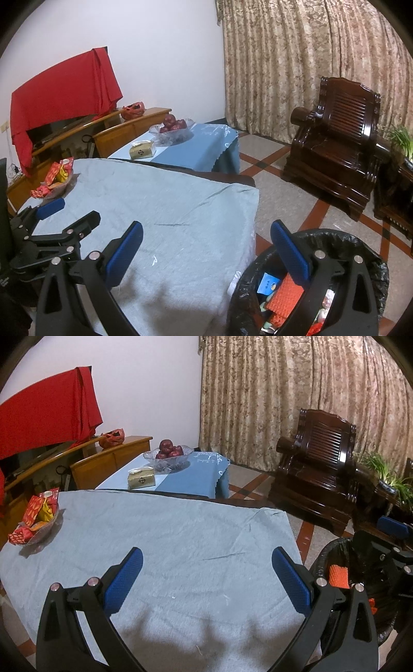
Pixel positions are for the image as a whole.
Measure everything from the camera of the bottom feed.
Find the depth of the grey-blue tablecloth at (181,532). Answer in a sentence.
From the lens, the grey-blue tablecloth at (181,532) is about 411 millimeters away.
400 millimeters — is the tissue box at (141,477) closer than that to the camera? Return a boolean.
False
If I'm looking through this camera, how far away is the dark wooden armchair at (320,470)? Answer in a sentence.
The dark wooden armchair at (320,470) sits 1347 millimeters from the camera.
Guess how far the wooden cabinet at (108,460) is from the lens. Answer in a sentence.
Measured from the camera, the wooden cabinet at (108,460) is 1097 millimeters away.
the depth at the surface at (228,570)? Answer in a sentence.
The estimated depth of the surface at (228,570) from the camera is 316 millimeters.
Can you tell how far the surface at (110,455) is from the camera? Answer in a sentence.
From where the picture was taken, the surface at (110,455) is about 1097 millimeters away.
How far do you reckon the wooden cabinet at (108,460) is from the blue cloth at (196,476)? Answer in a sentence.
The segment joining the wooden cabinet at (108,460) and the blue cloth at (196,476) has a length of 889 millimeters.
